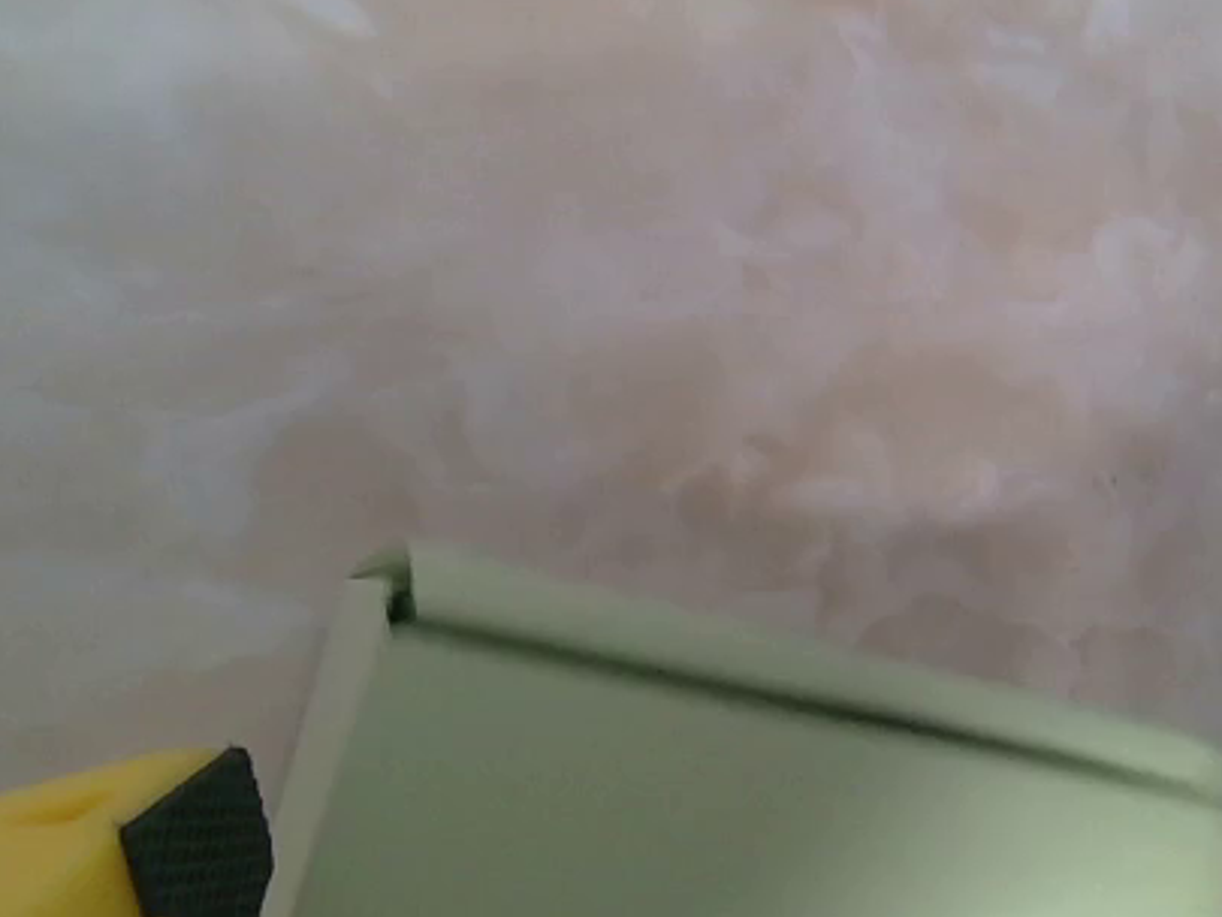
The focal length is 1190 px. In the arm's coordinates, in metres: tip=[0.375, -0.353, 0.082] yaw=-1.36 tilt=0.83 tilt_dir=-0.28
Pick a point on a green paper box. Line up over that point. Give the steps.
Green paper box: pixel (620, 849)
Spot straight below the gripper: (558, 773)
Offset right in the image ~ 0.008 m
Offset up in the image ~ -0.009 m
Image right, in the arm's axes = (cos(yaw), sin(yaw)) = (cos(-1.36), sin(-1.36)) = (0.209, -0.978)
Image up, in the arm's axes = (-sin(yaw), cos(yaw)) = (0.978, 0.209)
Move = offset right * image right + offset up * image up = 0.008 * (0.209, -0.978) + (-0.009) * (0.978, 0.209) = (-0.007, -0.010) m
New position = tip + move = (0.375, -0.353) + (-0.007, -0.010) = (0.368, -0.363) m
Distance to move = sqrt((-0.007)**2 + (-0.010)**2) = 0.012 m
Lined up before moving (within 0.02 m)? 0.012 < 0.02, so yes
